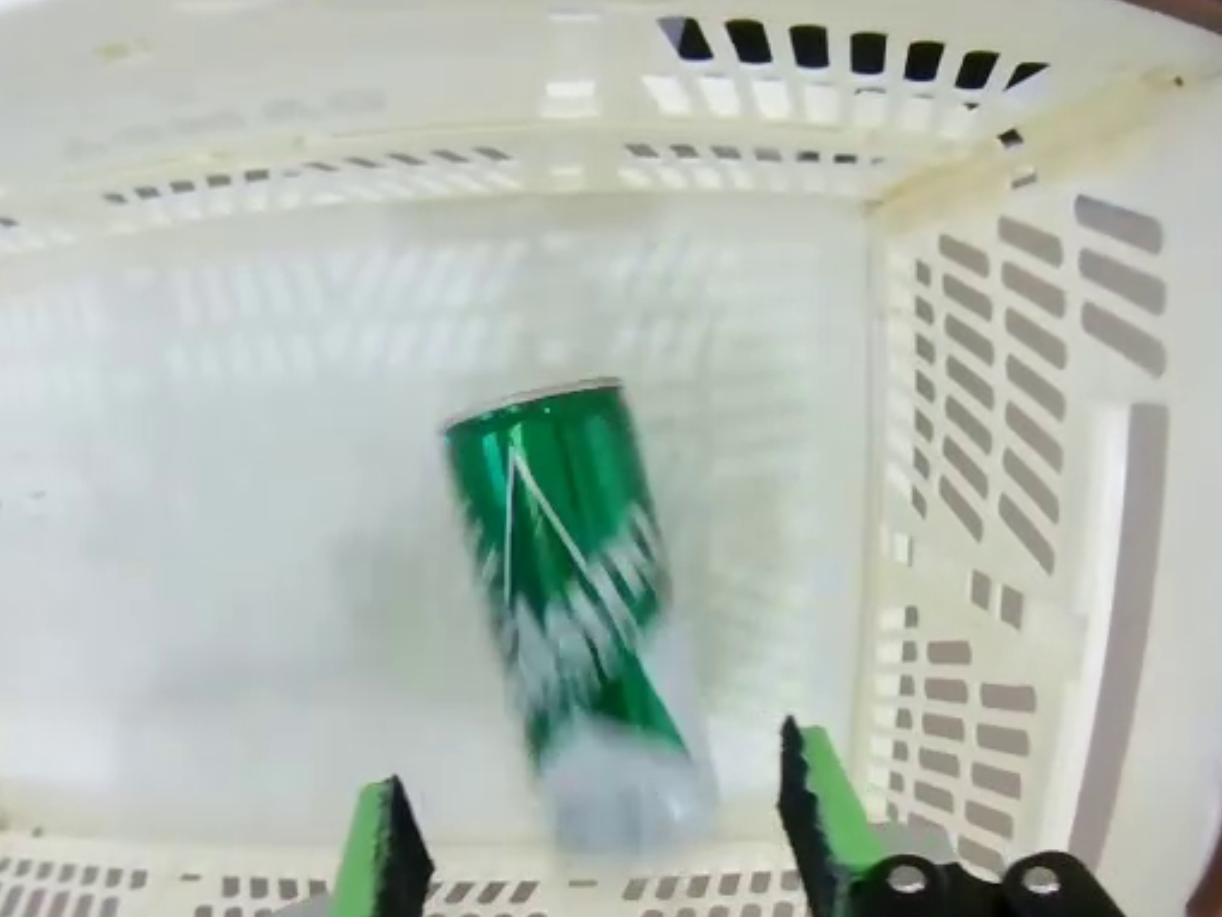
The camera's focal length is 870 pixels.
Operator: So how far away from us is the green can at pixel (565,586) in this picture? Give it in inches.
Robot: 10 in
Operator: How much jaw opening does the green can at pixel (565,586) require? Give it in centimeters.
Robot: 5 cm
